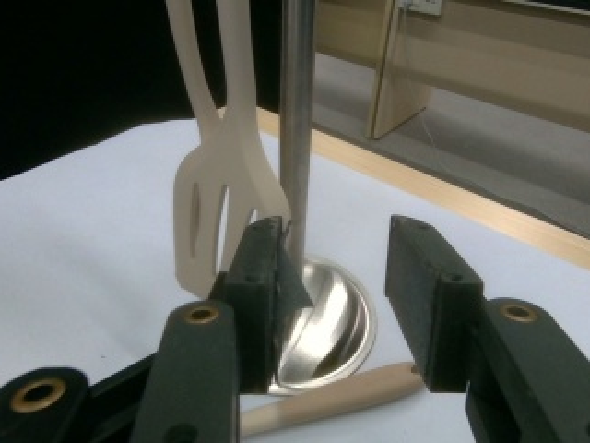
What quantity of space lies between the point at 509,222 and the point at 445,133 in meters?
1.501

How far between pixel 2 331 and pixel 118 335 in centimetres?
9.2

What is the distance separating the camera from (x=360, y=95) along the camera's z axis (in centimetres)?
212.8

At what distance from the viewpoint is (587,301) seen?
361 mm

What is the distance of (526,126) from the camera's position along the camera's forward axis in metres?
1.947

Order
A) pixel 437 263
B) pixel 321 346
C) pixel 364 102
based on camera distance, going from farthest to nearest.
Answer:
pixel 364 102
pixel 321 346
pixel 437 263

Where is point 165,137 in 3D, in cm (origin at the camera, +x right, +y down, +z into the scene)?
(-18.4, -11.9, 56.9)

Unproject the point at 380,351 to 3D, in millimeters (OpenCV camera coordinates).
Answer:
(68, 103, 315)

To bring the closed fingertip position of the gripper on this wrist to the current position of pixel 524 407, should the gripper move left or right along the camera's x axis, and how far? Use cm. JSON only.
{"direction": "right", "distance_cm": 2.1}

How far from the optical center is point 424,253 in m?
0.083

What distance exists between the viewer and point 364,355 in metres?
0.306

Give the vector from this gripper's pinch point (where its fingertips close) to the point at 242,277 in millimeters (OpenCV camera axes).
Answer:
(-20, 2, -33)

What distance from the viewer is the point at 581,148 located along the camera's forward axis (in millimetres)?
1791

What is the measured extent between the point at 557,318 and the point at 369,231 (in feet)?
0.614

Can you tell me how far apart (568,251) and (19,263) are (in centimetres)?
56.7

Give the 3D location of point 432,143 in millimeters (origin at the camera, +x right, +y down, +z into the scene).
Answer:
(620, -353, 1794)

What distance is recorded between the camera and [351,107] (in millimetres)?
1992

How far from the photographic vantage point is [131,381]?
0.216 feet

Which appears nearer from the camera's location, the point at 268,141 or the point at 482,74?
the point at 268,141

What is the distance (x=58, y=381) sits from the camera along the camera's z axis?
2.32 inches

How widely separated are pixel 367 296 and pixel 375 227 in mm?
103

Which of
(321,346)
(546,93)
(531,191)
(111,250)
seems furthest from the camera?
(531,191)

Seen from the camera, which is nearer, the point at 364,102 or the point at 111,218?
the point at 111,218

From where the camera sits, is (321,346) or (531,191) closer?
(321,346)

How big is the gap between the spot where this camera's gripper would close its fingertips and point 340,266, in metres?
0.271

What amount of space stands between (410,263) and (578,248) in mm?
466

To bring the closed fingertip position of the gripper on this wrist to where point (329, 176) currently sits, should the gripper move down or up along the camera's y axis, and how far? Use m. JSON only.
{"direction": "up", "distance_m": 0.066}
